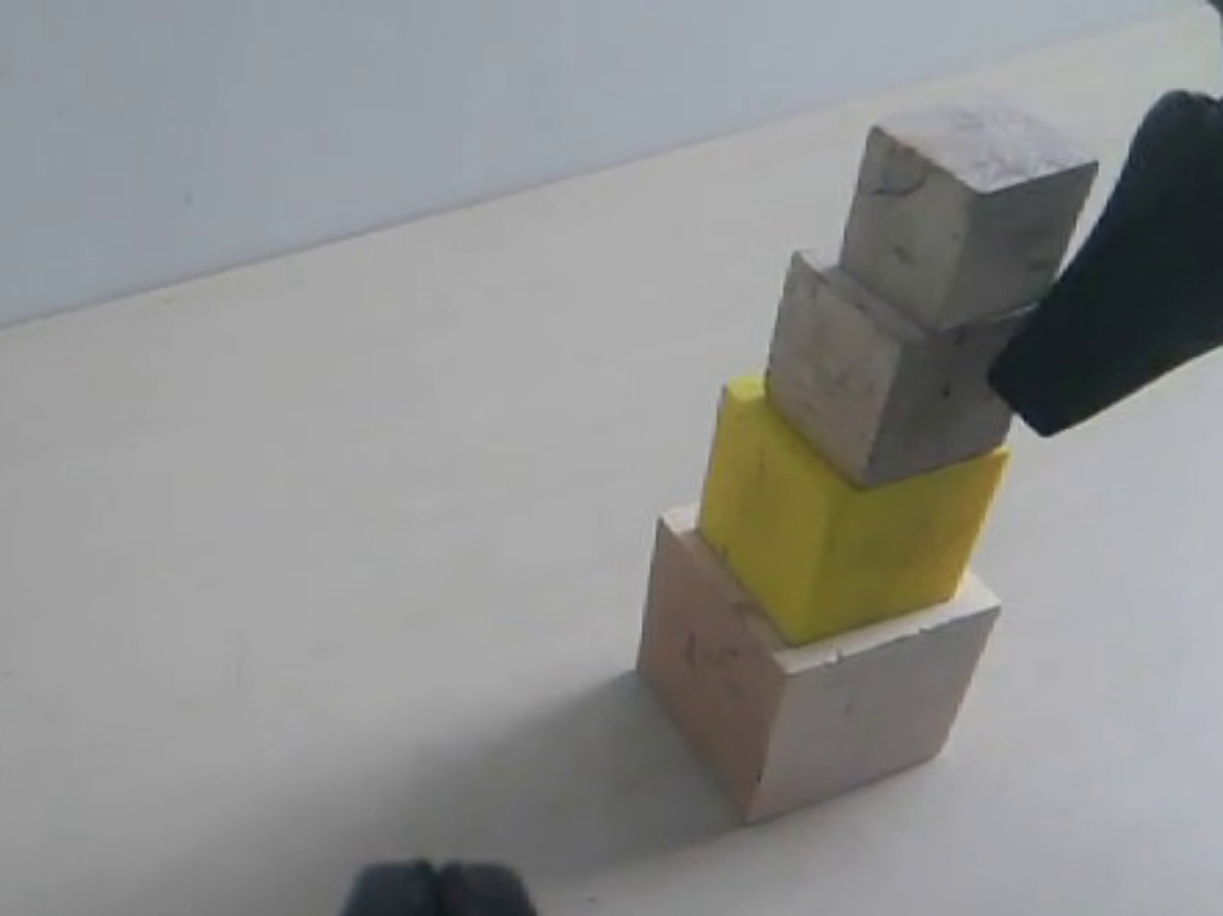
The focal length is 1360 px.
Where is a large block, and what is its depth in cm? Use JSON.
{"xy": [792, 726], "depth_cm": 43.3}
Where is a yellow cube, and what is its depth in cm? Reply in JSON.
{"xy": [837, 554], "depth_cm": 39.4}
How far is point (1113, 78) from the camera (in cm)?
84.7
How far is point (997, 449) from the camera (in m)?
0.390
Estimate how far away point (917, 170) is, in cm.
32.5
